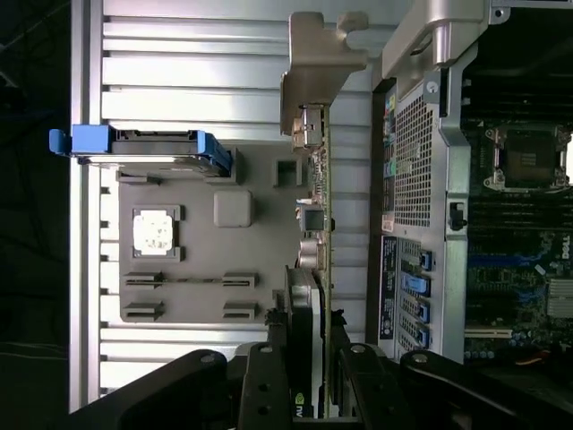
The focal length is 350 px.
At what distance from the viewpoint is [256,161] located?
41.0 cm

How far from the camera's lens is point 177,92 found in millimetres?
414

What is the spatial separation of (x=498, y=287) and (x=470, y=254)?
0.051 m

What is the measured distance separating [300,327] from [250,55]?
36.9 centimetres

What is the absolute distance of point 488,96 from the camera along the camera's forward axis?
395 mm

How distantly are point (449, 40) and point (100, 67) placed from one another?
377mm

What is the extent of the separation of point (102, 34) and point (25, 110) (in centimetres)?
113.6

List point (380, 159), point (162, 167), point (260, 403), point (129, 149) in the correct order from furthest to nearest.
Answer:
point (380, 159) > point (162, 167) > point (129, 149) > point (260, 403)

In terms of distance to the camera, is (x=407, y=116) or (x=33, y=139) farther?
(x=33, y=139)

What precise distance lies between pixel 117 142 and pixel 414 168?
24.3 centimetres

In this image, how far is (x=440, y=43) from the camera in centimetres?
25.4

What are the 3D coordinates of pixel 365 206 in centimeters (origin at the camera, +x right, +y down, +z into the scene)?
(9.4, -1.5, 41.6)

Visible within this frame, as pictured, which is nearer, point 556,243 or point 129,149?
point 129,149

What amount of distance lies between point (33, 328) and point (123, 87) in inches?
50.34

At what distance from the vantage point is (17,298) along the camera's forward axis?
1291mm

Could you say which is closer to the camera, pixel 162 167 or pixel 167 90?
pixel 162 167

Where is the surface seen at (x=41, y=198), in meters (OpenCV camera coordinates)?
(-0.891, -0.076, 1.273)

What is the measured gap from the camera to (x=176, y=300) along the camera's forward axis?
41.3 centimetres

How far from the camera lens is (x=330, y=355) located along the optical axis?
0.408 feet

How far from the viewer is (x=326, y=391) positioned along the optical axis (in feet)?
0.414

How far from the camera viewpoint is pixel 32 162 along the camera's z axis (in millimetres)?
1272

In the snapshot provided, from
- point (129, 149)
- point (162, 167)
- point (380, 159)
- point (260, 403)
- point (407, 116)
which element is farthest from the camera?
point (380, 159)

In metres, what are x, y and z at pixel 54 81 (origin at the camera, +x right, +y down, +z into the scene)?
(-0.839, -0.501, 1.263)
